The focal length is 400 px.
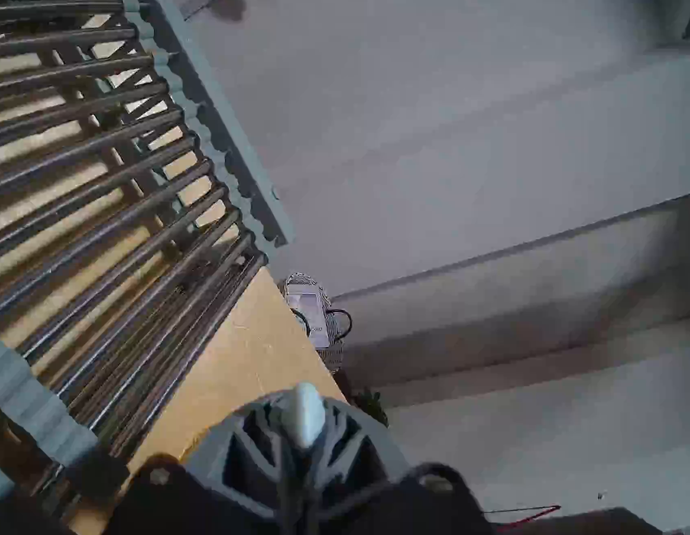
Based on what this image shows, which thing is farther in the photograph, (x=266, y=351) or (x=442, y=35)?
(x=442, y=35)

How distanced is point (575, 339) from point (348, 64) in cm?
167.4

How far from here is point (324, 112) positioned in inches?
61.48

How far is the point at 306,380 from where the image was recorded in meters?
0.418

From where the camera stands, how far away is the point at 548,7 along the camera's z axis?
4.124 ft

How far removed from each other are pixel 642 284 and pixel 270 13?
196.5 centimetres

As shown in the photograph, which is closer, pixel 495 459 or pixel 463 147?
pixel 463 147

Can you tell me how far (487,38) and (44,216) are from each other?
1569 millimetres

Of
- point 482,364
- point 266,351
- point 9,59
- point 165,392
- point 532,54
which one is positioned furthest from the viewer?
point 482,364

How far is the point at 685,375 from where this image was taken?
1740 mm

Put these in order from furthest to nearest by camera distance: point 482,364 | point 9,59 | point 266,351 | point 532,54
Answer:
point 482,364
point 532,54
point 266,351
point 9,59

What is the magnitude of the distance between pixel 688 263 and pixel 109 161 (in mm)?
2222

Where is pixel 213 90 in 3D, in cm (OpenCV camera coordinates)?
(-8.2, -11.3, 24.1)

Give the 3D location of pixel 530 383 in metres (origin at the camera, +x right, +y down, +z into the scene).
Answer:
(0.916, 0.561, 1.903)

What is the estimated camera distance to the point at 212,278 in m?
0.207

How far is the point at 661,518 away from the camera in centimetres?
278.5

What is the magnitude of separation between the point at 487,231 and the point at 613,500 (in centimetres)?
271.2

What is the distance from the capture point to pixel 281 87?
1.533 meters

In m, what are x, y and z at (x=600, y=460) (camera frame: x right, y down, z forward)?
(1.515, 1.114, 2.143)

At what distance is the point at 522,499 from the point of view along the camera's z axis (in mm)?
2819

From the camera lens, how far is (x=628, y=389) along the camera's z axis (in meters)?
1.831

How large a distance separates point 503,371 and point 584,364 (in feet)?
1.264

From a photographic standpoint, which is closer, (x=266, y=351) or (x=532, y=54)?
(x=266, y=351)
